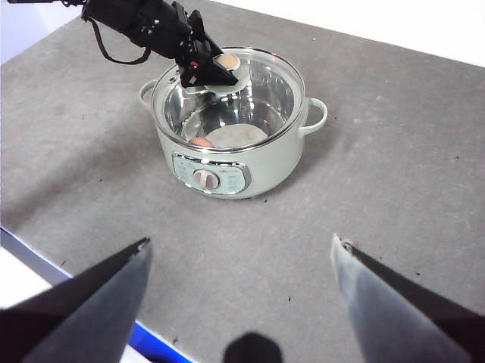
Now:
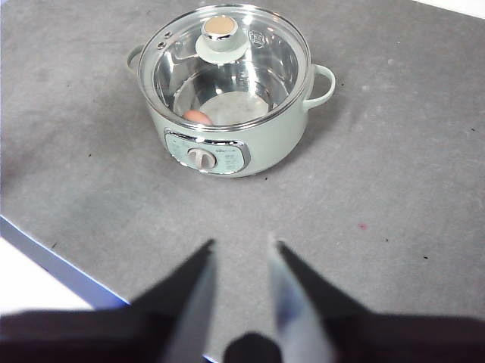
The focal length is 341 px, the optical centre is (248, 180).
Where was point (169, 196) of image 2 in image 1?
[174, 217]
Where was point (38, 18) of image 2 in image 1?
[58, 60]
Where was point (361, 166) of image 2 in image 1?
[354, 190]
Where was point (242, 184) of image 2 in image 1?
[243, 205]
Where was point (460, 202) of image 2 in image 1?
[448, 222]
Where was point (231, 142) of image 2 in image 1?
[233, 163]
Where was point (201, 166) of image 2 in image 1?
[206, 187]
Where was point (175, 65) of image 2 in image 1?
[184, 99]
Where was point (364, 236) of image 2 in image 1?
hidden
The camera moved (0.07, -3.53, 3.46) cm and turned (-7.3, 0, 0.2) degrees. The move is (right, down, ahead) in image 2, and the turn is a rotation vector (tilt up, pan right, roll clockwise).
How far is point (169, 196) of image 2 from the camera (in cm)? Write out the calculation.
Match in image 1: (174, 217)
Lens distortion: small
Without the rotation = (174, 217) rotated by (7.3, 0, -0.2) degrees = (174, 174)
Parallax in y = 174 - 196 = -22 px
Pixels from centre = 174 - 180 = -6 px
Depth = (focal length · move down - pixels from centre · move ahead) / parallax = (341 · (-3.53) - (-6) · 3.46) / (-22) = (-1203.73 - (-20.76)) / (-22) = -1182.97 / (-22) = 53.8 cm
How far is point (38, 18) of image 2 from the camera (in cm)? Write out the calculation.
Match in image 1: (58, 60)
Lens distortion: small
Without the rotation = (58, 60) rotated by (7.3, 0, -0.2) degrees = (47, 9)
Parallax in x = 47 - 38 = 9 px, too small to triangulate
Depth by eye ≈ 76.3 cm
